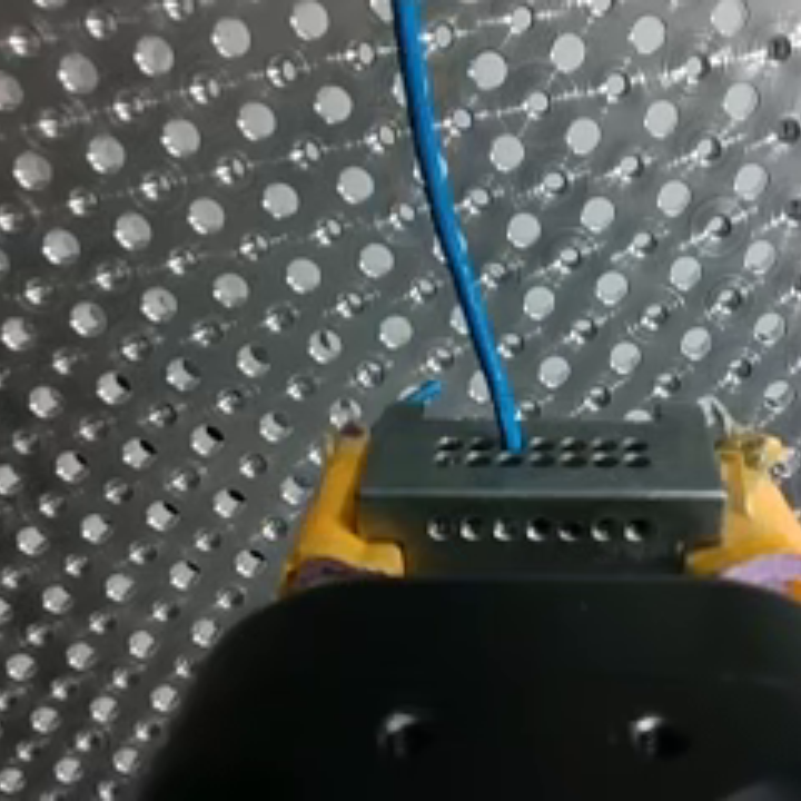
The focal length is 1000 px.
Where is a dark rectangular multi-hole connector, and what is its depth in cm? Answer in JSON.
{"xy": [602, 502], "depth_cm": 12.4}
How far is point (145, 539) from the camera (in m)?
0.296
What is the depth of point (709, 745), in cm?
7.3
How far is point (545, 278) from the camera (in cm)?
26.9
